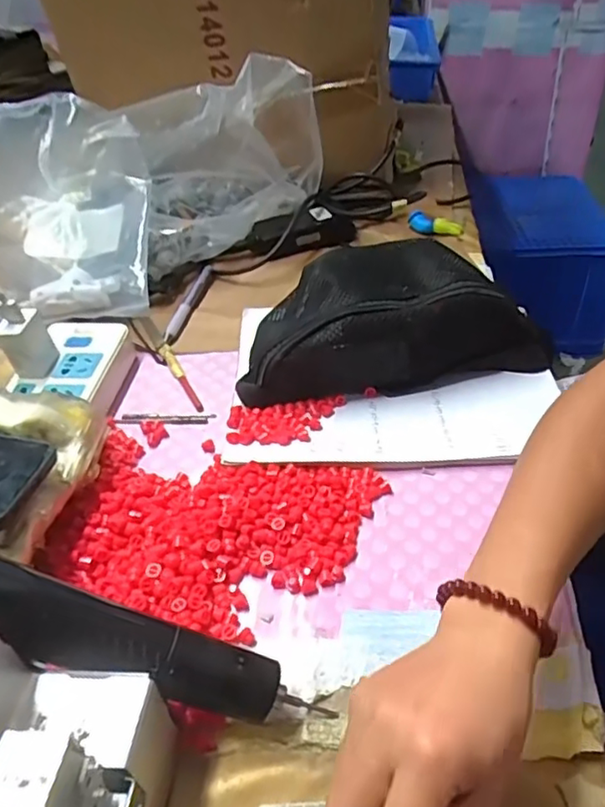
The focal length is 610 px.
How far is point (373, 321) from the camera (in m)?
0.507
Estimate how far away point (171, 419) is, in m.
0.516
